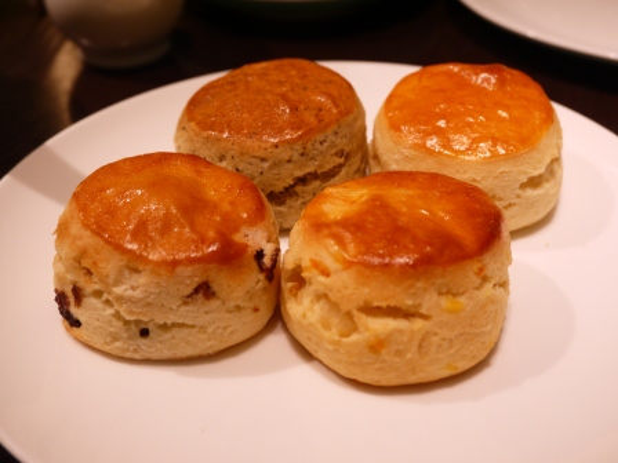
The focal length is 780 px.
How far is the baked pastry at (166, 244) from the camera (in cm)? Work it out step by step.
Opposite edges: (53, 258), (279, 258)
Actual size ≈ 6.5 cm
Size in pixels = 279 - 53 = 226 px
Distance = focal length · actual size / size in pixels = 780 · 6.5 / 226 = 22.4 cm
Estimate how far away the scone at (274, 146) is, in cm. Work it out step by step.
Opposite edges: (214, 79), (348, 180)
Actual size ≈ 5.8 cm
Size in pixels = √((348 - 214)² + (180 - 79)²) = 168 px
Distance = focal length · actual size / size in pixels = 780 · 5.8 / 168 = 26.9 cm
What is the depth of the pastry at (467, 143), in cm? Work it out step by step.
Opposite edges: (370, 146), (561, 146)
Actual size ≈ 6.4 cm
Size in pixels = 561 - 370 = 191 px
Distance = focal length · actual size / size in pixels = 780 · 6.4 / 191 = 26.1 cm
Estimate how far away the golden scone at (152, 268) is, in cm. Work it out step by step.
Opposite edges: (53, 258), (279, 258)
Actual size ≈ 6.5 cm
Size in pixels = 279 - 53 = 226 px
Distance = focal length · actual size / size in pixels = 780 · 6.5 / 226 = 22.4 cm
